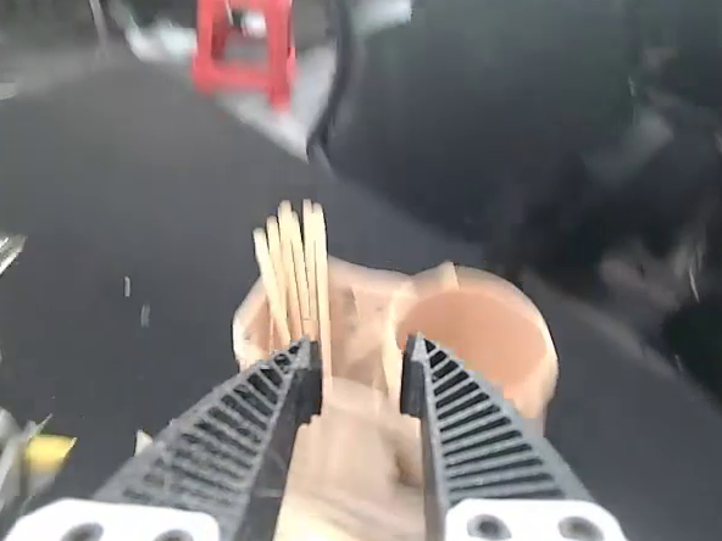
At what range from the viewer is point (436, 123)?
71.4 centimetres

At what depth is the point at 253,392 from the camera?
0.355 ft

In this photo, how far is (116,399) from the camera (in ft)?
1.258

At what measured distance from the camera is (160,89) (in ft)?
1.990

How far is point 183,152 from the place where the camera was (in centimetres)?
54.4

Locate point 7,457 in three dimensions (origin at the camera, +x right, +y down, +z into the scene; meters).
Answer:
(-0.221, 0.117, 0.350)

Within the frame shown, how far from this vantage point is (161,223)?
0.484 metres

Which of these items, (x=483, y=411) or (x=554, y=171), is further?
(x=554, y=171)

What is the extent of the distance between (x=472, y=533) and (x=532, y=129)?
674mm

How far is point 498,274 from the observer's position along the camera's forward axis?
49.3 centimetres

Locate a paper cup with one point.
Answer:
(476, 329)

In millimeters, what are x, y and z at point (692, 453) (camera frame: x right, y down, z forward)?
(242, 134, 410)

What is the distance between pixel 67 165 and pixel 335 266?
0.273 metres

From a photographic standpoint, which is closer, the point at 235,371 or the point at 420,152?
the point at 235,371

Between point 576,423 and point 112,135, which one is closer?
point 576,423

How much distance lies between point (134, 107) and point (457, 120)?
38.2cm

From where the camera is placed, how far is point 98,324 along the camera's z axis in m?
0.415

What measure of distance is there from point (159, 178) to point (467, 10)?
1.343 ft
